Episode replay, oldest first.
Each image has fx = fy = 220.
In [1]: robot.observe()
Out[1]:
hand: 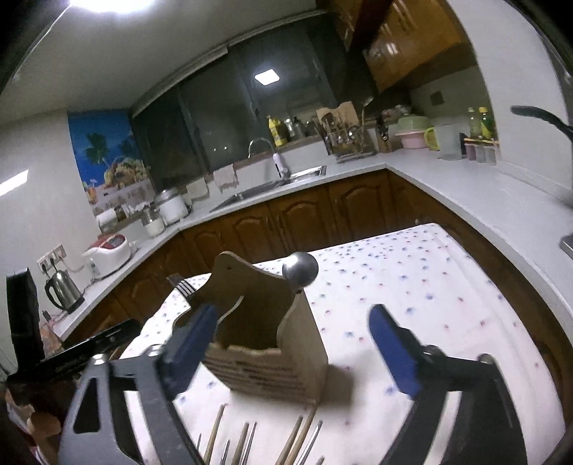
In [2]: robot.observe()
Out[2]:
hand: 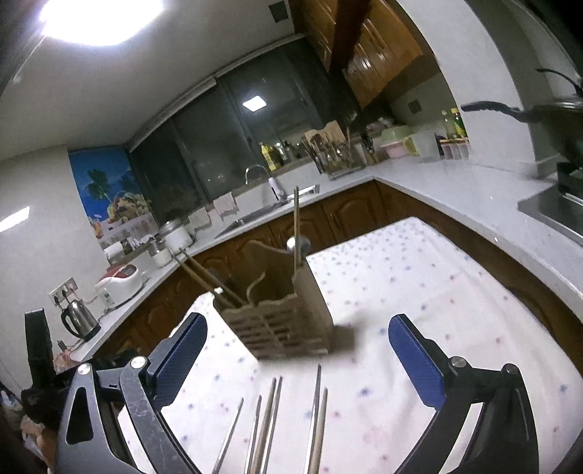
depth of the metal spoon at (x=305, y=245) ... 33 centimetres
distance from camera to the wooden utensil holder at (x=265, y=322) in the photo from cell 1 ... 24 centimetres
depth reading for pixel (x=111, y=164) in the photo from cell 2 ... 165 centimetres
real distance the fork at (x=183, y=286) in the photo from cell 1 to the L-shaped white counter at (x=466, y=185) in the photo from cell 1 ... 70 centimetres
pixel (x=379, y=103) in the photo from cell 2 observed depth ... 158 centimetres
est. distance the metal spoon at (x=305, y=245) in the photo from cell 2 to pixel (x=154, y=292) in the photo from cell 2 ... 125 centimetres
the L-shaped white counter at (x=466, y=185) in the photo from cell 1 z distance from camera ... 46 centimetres
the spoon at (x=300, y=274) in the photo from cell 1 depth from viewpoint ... 21 centimetres
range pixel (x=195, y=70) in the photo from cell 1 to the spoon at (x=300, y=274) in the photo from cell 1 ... 231 centimetres
